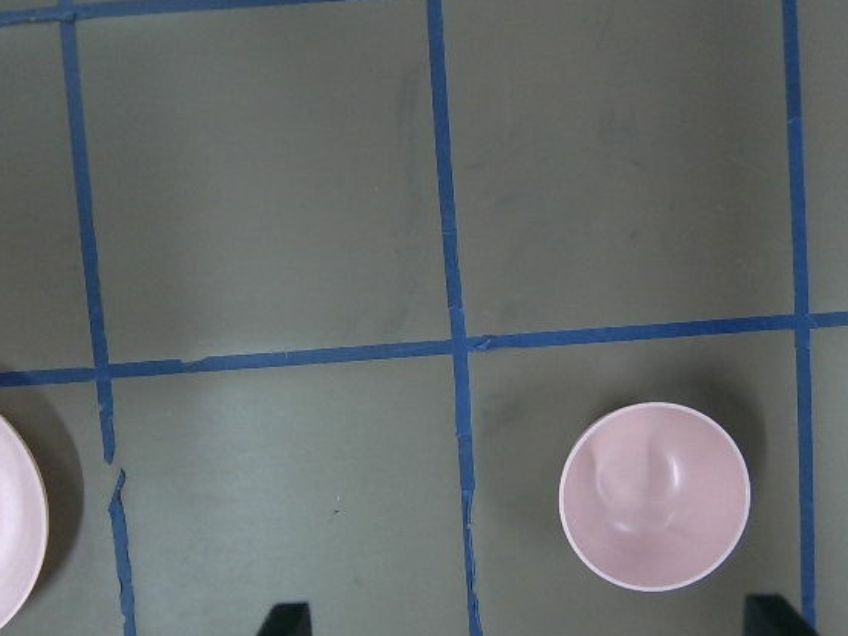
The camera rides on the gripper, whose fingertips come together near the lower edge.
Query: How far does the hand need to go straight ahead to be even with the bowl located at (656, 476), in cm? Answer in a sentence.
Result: The approach depth from the fingertips to the bowl located at (656, 476) is about 31.8 centimeters.
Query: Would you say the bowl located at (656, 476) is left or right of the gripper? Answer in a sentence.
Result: In the photo, the bowl located at (656, 476) is found to the right of the gripper.
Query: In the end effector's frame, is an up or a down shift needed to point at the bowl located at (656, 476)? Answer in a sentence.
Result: For pointing at the bowl located at (656, 476), the required vertical shift in the gripper's own frame is down.
